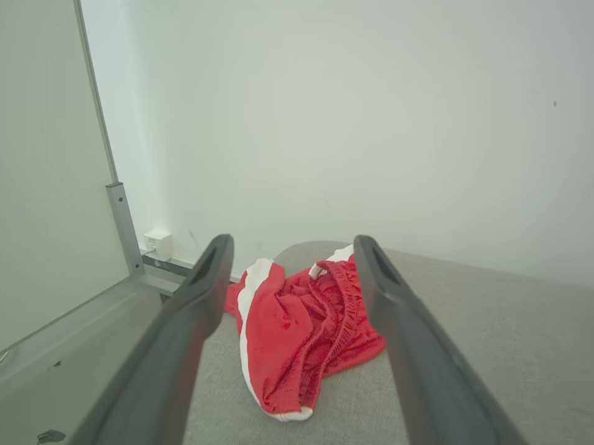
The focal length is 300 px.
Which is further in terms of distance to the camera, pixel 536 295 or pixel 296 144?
pixel 296 144

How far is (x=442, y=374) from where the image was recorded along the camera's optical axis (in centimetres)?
6.4

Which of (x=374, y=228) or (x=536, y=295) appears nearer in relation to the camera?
(x=536, y=295)

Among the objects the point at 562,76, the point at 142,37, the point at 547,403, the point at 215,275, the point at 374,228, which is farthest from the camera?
the point at 142,37

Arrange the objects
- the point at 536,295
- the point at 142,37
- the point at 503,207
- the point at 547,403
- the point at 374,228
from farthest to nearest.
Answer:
the point at 142,37
the point at 374,228
the point at 503,207
the point at 536,295
the point at 547,403

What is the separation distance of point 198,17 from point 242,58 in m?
0.16

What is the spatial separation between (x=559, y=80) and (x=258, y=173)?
1.996 ft

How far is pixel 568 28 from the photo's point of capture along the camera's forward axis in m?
0.45

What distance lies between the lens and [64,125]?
67.8cm

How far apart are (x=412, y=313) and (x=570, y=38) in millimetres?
630

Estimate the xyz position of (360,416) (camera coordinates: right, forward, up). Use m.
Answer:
(0.052, 0.252, -0.160)

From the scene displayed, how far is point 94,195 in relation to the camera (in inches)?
30.44

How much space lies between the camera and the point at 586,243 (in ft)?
1.77

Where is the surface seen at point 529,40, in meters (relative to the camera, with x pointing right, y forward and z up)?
(0.375, 0.477, 0.294)

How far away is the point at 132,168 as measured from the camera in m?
0.89

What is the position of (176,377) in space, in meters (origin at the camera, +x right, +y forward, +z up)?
(-0.025, 0.062, -0.033)

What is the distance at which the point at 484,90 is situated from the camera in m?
0.52

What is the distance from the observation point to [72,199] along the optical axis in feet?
2.37

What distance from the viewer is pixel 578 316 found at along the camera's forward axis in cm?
34.0

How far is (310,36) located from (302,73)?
0.237ft

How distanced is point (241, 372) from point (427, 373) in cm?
27.5

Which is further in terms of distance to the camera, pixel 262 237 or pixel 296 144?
pixel 262 237

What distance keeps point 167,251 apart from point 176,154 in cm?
35.1
